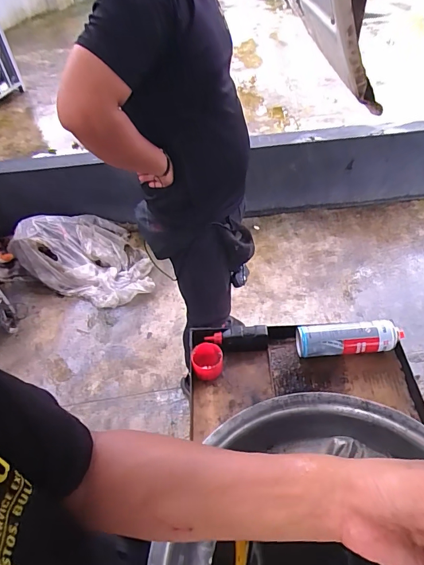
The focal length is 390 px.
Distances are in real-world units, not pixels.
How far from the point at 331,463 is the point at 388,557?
0.069 metres

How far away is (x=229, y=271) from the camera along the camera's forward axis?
1.238 metres

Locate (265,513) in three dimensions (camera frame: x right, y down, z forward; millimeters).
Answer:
(42, 183, 301)

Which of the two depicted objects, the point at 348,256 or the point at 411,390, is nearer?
the point at 411,390

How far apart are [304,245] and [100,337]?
1.214 meters

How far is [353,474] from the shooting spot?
0.916ft

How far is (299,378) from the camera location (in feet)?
2.622

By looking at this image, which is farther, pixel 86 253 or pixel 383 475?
pixel 86 253

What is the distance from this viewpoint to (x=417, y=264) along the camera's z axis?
2007 millimetres

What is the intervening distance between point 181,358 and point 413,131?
5.564ft

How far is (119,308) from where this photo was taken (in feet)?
6.459

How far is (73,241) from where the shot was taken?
2.059 meters

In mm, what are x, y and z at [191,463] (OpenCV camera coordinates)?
(-18, 161, 339)

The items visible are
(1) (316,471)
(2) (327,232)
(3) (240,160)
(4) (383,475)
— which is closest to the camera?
(4) (383,475)

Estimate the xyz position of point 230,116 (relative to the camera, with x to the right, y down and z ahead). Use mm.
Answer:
(47, -416, 975)

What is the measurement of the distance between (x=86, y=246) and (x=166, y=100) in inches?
55.65

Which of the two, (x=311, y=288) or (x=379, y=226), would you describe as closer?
(x=311, y=288)

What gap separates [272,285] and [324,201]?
67.5cm

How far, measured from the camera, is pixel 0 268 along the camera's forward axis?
6.999ft

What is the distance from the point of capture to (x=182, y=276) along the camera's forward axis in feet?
4.139

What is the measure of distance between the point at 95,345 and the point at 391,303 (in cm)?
143.7

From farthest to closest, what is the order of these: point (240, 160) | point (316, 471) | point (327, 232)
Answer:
point (327, 232), point (240, 160), point (316, 471)

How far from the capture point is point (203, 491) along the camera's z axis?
0.322m
